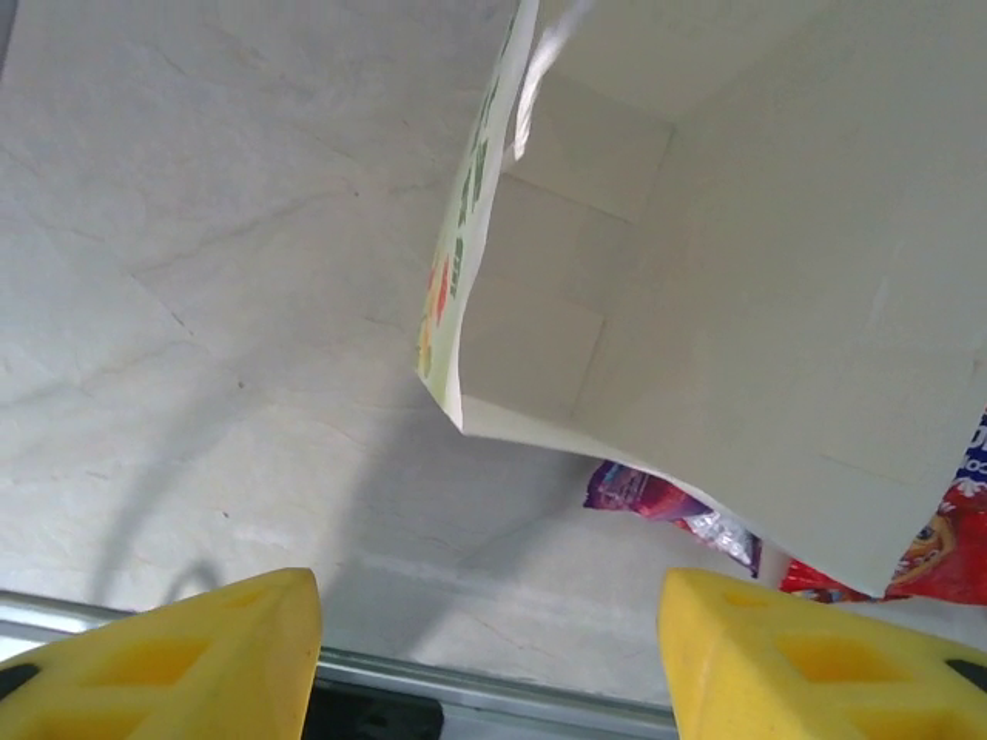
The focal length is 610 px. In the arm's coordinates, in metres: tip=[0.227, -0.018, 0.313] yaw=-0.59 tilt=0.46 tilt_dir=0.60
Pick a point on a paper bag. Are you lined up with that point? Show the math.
Paper bag: at (611, 324)
Going straight down, the gripper lands at: (404, 413)
Gap right in the picture ≈ 0.134 m
Gap up in the picture ≈ 0.055 m
Picture right, in the arm's axes = (cos(yaw), sin(yaw)) = (cos(-0.59), sin(-0.59)) = (0.831, -0.556)
Picture up, in the arm's axes = (-sin(yaw), cos(yaw)) = (0.556, 0.831)
Move = gap right · picture right + gap up · picture up = 0.134 · (0.831, -0.556) + 0.055 · (0.556, 0.831) = (0.142, -0.029) m
New position = tip + move = (0.227, -0.018) + (0.142, -0.029) = (0.369, -0.047) m
Length of the move = √(0.142² + (-0.029)²) = 0.145 m
Lined up (within 0.02 m)? 0.145 ≥ 0.02, so no
